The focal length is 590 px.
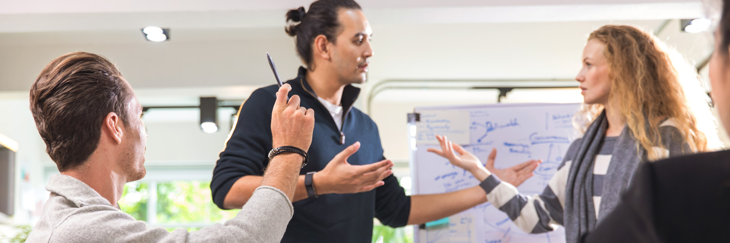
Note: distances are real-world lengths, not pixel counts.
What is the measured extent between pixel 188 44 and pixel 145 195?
3.44 m

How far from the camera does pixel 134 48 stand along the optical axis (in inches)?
165

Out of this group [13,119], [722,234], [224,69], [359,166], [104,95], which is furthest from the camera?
[13,119]

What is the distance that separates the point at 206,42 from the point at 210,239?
335 cm

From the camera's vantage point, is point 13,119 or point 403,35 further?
point 13,119

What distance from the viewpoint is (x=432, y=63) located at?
505 centimetres

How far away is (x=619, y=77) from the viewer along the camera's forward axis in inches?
77.0

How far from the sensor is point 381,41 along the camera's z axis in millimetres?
4453

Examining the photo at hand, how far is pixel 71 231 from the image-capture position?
3.20ft

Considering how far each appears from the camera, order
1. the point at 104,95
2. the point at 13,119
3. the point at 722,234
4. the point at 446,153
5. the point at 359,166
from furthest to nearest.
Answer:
the point at 13,119 > the point at 446,153 > the point at 359,166 > the point at 104,95 > the point at 722,234

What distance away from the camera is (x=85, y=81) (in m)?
1.14

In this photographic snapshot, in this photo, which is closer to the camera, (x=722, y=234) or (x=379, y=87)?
(x=722, y=234)

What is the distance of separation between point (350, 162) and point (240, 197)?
0.43m

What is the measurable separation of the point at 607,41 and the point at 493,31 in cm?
225

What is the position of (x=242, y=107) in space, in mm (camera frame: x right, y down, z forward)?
(-392, -46, 1893)

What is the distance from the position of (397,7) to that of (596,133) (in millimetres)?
1218

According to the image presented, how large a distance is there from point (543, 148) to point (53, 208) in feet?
7.90

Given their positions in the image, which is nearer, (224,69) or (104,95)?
(104,95)

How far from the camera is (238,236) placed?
1050 millimetres

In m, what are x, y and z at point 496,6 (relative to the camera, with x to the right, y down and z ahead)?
(0.63, -0.55, 2.86)

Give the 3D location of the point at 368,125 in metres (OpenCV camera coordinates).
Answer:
(0.01, 0.02, 2.19)

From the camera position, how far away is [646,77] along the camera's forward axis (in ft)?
6.42

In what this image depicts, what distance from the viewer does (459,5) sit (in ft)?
9.38
